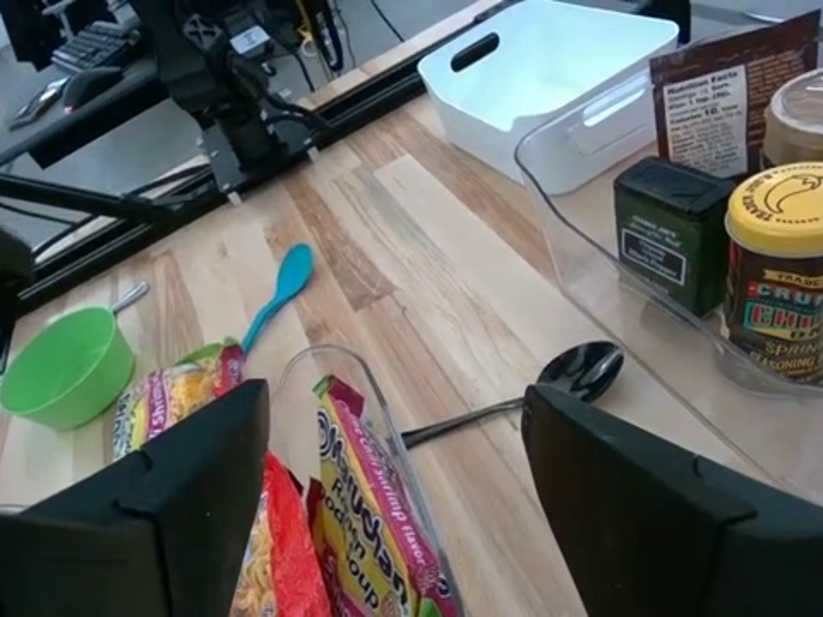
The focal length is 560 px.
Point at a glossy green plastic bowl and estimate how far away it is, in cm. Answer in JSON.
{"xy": [66, 357], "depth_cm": 53.0}
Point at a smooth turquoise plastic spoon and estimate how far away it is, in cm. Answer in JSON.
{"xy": [295, 271], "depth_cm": 51.9}
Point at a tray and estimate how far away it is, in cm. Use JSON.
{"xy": [813, 431], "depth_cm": 27.0}
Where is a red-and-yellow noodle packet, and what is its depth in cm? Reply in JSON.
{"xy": [374, 551], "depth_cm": 21.8}
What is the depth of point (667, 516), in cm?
6.4
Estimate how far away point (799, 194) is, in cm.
22.6
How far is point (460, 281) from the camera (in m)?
0.43
